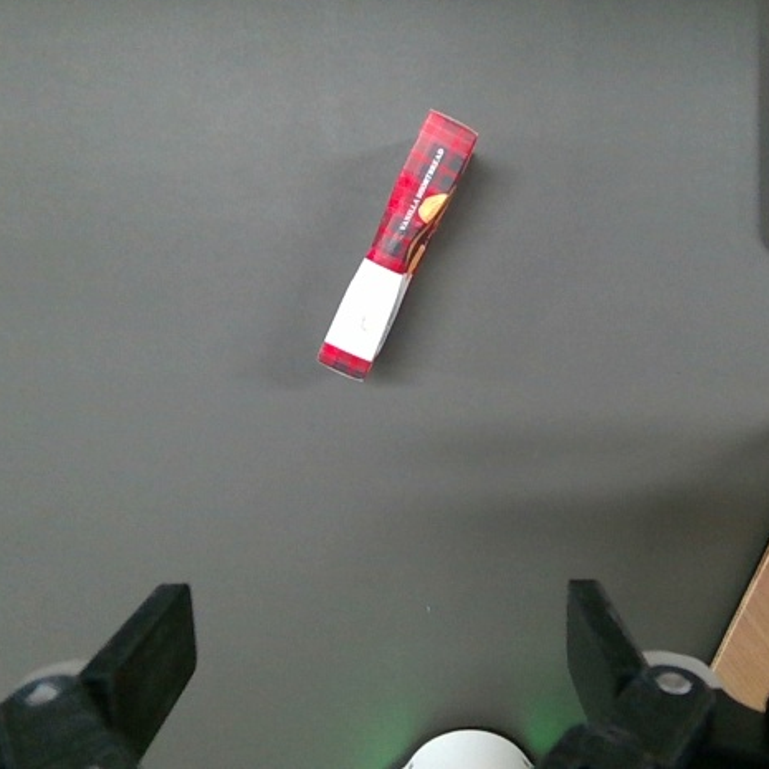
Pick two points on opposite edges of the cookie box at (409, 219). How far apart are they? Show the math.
Real size ≈ 21.0 cm
Endpoints: (338, 373), (455, 121)
Size in pixels = √((455 - 338)² + (373 - 121)²) = 278 px
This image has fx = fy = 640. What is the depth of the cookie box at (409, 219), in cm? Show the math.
Depth = focal length × real size / size in pixels = 640 × 21.0 / 278 = 48.3 cm
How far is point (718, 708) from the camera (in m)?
0.101
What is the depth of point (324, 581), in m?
0.644
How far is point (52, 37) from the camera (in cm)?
55.1
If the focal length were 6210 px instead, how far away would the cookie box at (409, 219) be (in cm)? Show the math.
Depth = focal length × real size / size in pixels = 6210 × 21.0 / 278 = 469.1 cm
